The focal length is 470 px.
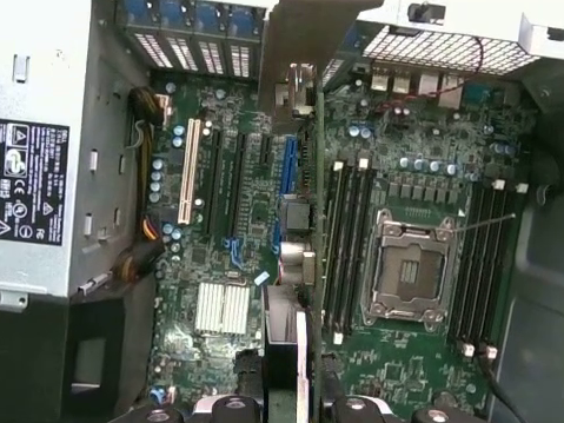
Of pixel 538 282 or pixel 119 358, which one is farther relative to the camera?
pixel 538 282

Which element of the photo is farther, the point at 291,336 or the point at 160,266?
the point at 160,266

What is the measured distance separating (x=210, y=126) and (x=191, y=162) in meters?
0.03

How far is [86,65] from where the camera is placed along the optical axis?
0.24 metres

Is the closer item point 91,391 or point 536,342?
point 91,391

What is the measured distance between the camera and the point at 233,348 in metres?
0.40

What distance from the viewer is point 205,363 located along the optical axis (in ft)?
1.30

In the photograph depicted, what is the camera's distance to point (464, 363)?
1.358 feet

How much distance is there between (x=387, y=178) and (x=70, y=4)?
0.27 meters

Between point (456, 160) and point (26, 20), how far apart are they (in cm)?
33.0

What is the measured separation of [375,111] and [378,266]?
131 millimetres

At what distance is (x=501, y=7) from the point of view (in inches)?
9.77

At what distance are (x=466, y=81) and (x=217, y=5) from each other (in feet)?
0.69

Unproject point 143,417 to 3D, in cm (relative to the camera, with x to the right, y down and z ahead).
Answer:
(-3.0, 4.4, 9.6)

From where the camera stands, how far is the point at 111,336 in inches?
10.73

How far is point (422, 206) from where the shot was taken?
0.40 meters

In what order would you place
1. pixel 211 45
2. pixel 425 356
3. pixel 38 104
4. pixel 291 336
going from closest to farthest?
pixel 291 336, pixel 38 104, pixel 211 45, pixel 425 356

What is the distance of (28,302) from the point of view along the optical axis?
24.3 centimetres

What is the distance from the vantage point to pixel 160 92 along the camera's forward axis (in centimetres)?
38.3

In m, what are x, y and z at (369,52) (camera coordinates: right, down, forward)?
(0.062, -0.114, 0.343)

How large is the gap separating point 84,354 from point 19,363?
34 millimetres

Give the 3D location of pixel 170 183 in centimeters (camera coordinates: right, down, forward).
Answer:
(-9.4, -2.3, 38.5)

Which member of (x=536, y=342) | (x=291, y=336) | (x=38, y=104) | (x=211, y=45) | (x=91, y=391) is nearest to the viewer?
(x=291, y=336)
